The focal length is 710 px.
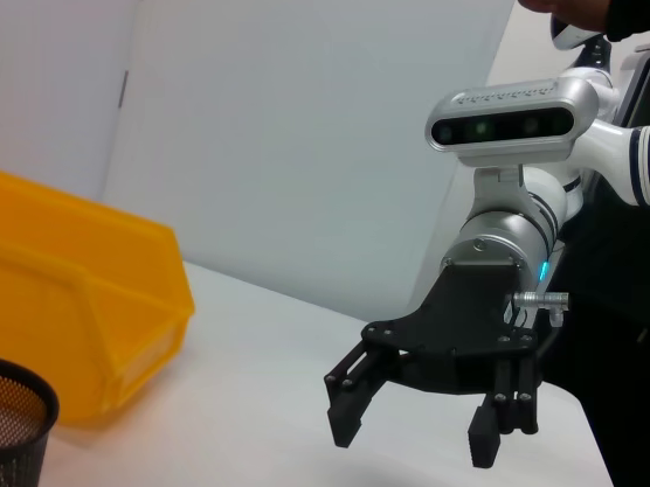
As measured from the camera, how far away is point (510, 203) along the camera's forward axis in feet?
1.60

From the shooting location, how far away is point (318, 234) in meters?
0.88

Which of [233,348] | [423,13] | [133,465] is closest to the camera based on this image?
[133,465]

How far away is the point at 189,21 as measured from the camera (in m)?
0.83

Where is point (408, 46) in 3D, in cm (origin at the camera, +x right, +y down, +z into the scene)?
(9.4, -22.4, 81.5)

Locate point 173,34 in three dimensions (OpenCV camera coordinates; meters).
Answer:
(-0.178, -0.246, 0.839)

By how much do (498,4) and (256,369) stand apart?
481 mm

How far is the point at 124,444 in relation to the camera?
0.48 m

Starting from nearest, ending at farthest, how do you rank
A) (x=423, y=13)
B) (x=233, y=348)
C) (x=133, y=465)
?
(x=133, y=465)
(x=233, y=348)
(x=423, y=13)

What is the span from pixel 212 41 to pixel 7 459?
64.2 cm

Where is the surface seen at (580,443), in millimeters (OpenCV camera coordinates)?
(240, 189, 682)

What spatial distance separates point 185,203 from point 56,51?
0.26 meters

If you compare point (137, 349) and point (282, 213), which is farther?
point (282, 213)

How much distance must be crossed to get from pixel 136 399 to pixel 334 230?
0.40 metres

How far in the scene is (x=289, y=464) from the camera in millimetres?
509

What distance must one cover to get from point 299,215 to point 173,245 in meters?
0.32

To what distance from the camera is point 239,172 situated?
2.863 feet

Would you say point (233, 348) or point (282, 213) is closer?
point (233, 348)

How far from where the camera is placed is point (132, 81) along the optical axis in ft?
2.82

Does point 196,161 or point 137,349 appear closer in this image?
point 137,349

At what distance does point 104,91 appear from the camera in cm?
81.5

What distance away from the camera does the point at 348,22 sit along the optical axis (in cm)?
81.6

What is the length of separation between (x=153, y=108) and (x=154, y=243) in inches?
13.70
